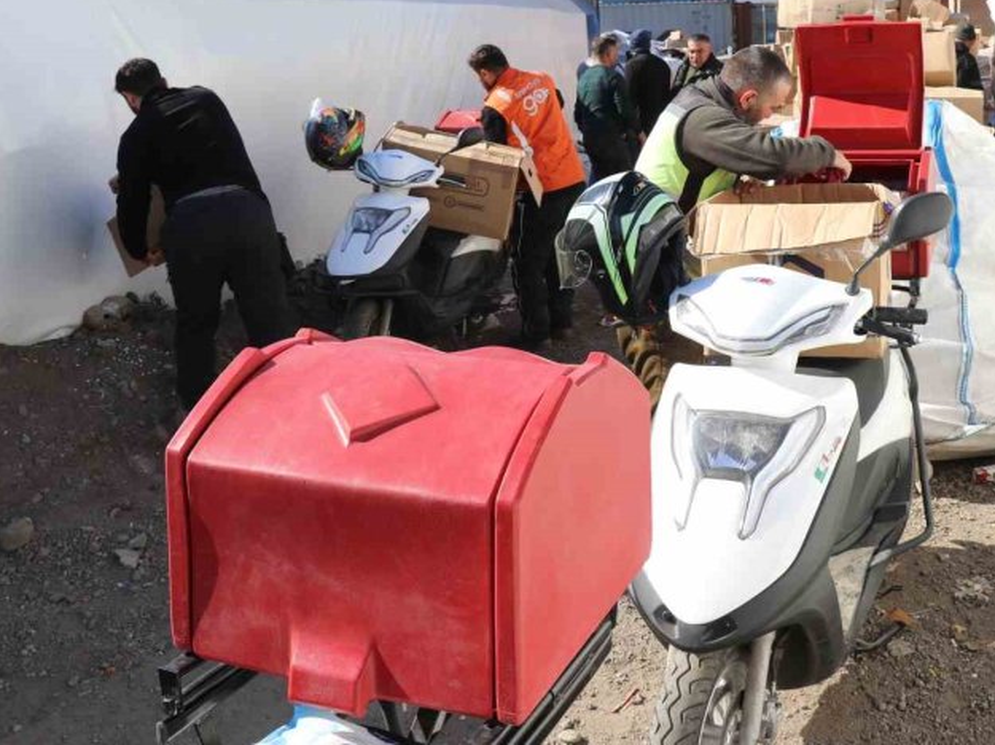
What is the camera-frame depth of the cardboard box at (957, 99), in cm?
727.5
